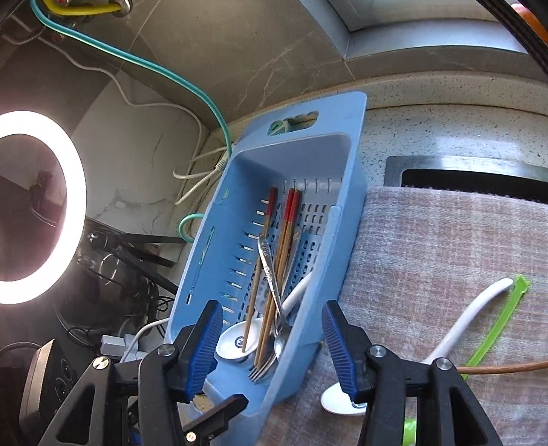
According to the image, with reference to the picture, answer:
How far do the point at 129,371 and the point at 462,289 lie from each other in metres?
0.204

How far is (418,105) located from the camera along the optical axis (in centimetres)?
24.3

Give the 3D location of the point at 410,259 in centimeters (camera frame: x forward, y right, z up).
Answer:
(16.1, 10.9, -2.6)

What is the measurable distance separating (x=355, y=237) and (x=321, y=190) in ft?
0.296

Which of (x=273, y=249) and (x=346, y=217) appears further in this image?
(x=273, y=249)

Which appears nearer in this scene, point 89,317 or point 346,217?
point 346,217

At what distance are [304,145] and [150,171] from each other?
1.075 feet

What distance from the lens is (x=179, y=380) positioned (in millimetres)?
60

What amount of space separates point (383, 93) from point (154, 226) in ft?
1.503

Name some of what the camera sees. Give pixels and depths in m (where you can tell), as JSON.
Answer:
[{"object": "green plastic spoon", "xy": [496, 326]}, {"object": "blue slotted basket", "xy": [349, 126], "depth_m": 0.190}, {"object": "ring light", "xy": [25, 205]}, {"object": "white ceramic spoon", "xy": [233, 341], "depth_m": 0.238}, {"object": "grey woven cloth", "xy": [458, 247], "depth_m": 0.138}]

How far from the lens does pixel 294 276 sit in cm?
25.2

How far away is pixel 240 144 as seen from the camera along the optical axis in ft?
0.976

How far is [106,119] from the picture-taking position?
0.324 meters

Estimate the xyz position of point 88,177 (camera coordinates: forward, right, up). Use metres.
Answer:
(0.315, -0.332, 0.091)

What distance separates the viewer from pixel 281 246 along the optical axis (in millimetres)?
266

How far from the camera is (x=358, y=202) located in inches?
7.97

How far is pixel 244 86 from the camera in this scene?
347 mm
